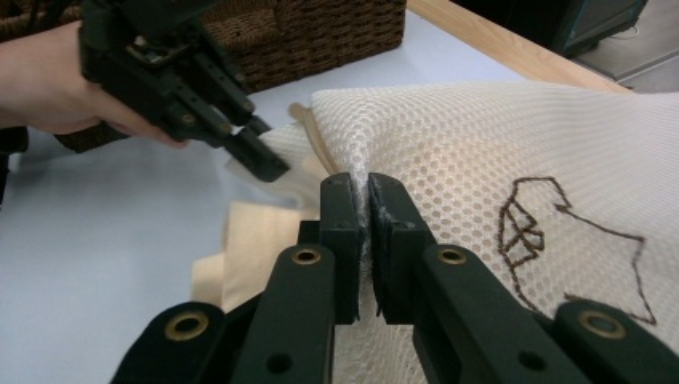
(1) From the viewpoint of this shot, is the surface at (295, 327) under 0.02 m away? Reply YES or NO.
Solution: NO
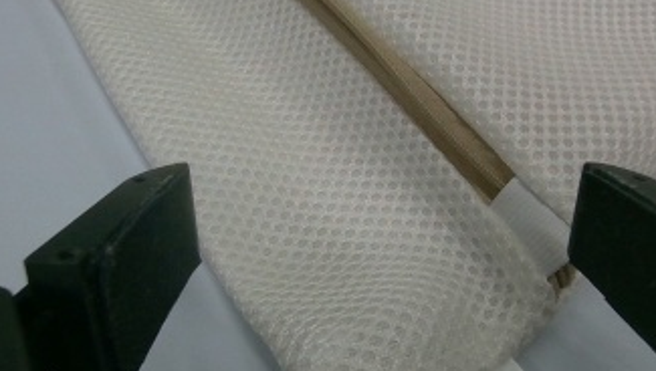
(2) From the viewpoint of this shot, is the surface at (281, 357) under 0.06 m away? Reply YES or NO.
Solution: NO
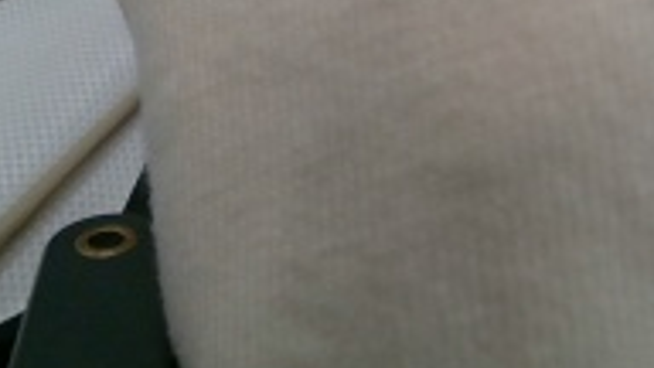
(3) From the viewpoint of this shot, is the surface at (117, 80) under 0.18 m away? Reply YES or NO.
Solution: NO
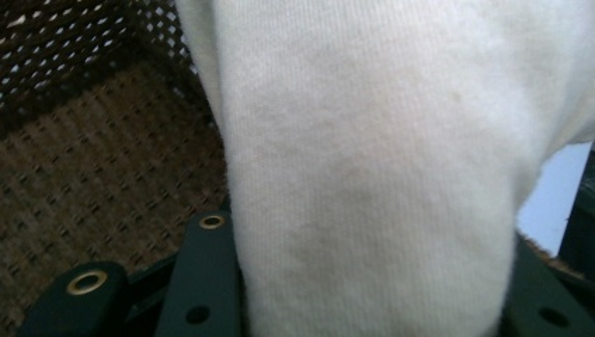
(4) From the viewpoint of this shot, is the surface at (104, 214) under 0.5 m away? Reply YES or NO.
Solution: YES
